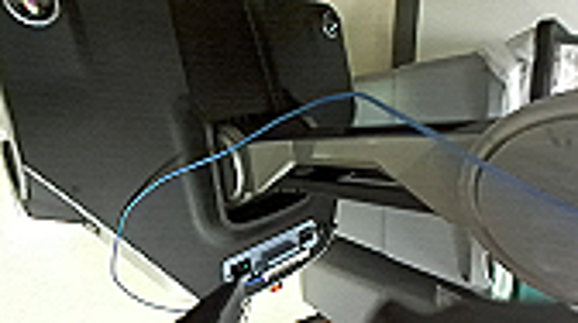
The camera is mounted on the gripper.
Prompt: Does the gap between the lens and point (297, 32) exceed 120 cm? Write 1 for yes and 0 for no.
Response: 0

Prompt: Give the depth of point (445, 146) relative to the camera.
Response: Around 0.240 m.

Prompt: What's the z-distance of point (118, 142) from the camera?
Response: Its depth is about 0.424 m.

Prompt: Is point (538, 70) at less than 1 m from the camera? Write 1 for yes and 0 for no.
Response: 1

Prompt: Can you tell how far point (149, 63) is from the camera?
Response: I'd say 0.452 m.

